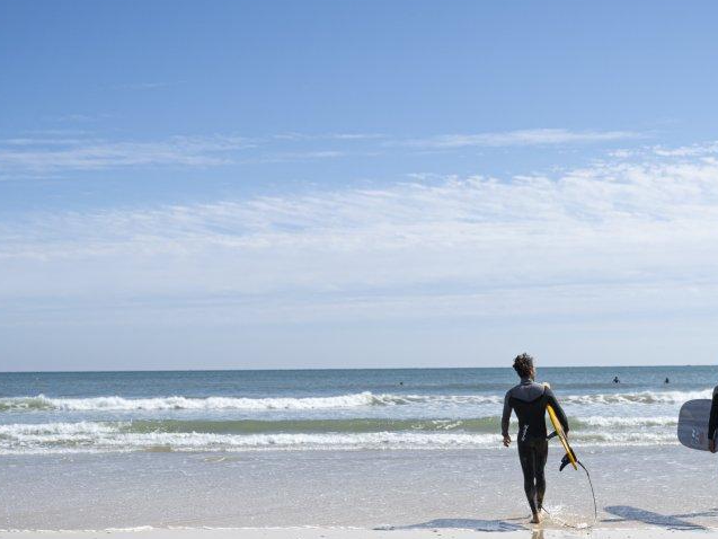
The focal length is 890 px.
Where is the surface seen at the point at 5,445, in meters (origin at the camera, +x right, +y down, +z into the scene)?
(-7.59, 3.82, 19.57)

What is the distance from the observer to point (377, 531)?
901 cm

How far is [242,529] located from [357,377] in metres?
67.3

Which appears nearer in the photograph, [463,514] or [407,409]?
[463,514]

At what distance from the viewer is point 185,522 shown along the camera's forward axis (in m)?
9.87

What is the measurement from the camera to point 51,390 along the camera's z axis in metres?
62.4

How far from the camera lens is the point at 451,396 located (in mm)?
42766

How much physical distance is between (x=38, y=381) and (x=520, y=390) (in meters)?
73.2

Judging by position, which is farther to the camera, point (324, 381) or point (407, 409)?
point (324, 381)

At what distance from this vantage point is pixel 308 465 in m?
15.3

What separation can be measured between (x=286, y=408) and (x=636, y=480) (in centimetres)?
2208

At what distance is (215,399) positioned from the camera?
39330mm

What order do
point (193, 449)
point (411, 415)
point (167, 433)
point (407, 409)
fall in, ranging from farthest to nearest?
point (407, 409), point (411, 415), point (167, 433), point (193, 449)

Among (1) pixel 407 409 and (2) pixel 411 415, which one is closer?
(2) pixel 411 415

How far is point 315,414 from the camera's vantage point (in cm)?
2986

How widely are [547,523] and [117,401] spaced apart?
107ft

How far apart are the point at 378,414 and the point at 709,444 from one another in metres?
21.4

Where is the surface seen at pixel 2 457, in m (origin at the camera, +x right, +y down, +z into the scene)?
(-6.87, 3.66, 17.60)

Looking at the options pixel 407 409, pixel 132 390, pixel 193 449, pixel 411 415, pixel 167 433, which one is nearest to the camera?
pixel 193 449

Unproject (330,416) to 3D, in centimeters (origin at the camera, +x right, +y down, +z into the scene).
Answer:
(-89, 474, 2860)

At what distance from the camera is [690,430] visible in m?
11.0

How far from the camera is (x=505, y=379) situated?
64.5m

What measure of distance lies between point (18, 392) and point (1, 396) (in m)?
6.90
